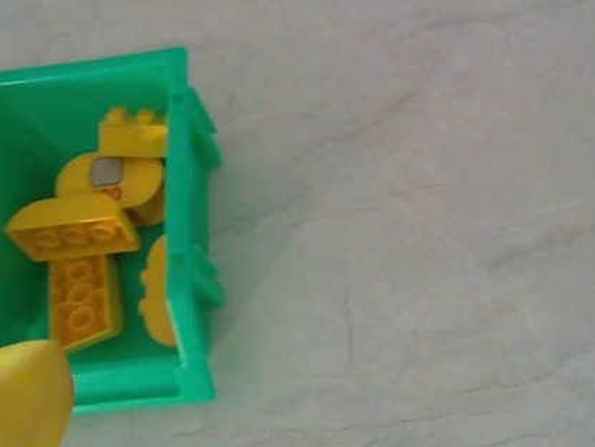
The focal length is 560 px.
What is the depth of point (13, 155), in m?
0.32
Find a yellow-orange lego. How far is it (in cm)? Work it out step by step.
Pixel: (125, 135)
Edges: (132, 155), (134, 115)
Apparent span = sqrt((134 - 132)**2 + (155 - 115)**2) = 40 px
True span ~ 2.3 cm
Depth = focal length * true span / apparent span = 560 * 2.3 / 40 = 32.2 cm
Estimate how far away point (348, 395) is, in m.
0.30
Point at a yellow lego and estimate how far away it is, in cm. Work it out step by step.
Pixel: (76, 227)
Edges: (8, 234), (128, 220)
Apparent span = sqrt((128 - 8)**2 + (234 - 220)**2) = 121 px
True span ~ 6.5 cm
Depth = focal length * true span / apparent span = 560 * 6.5 / 121 = 30.1 cm
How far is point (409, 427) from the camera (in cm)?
28.6
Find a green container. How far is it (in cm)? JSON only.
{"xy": [34, 117], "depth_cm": 32.7}
